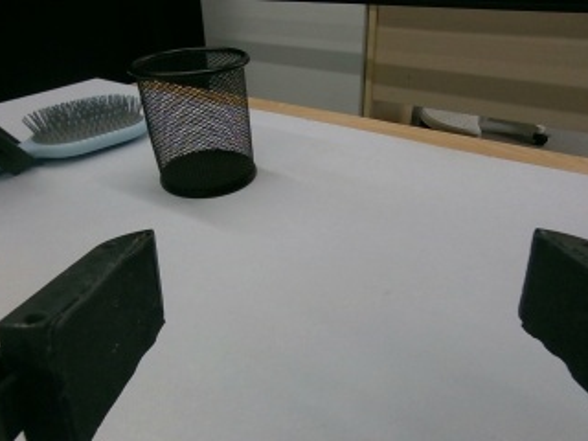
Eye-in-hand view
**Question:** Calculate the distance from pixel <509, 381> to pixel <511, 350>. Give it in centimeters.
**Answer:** Pixel <509, 381> and pixel <511, 350> are 1.9 cm apart.

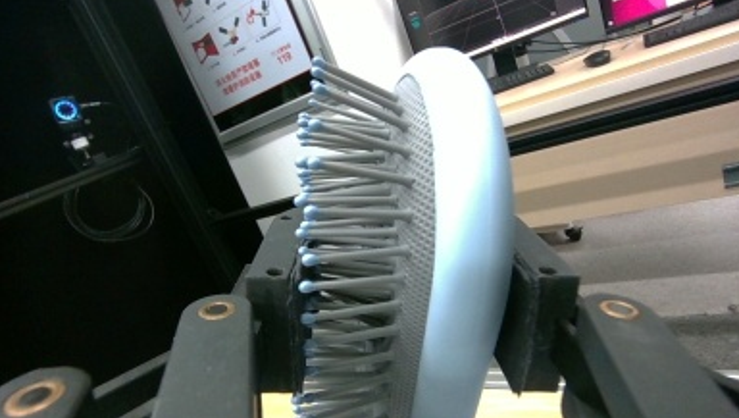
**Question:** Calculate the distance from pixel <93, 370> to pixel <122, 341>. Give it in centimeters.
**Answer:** Pixel <93, 370> and pixel <122, 341> are 11.1 cm apart.

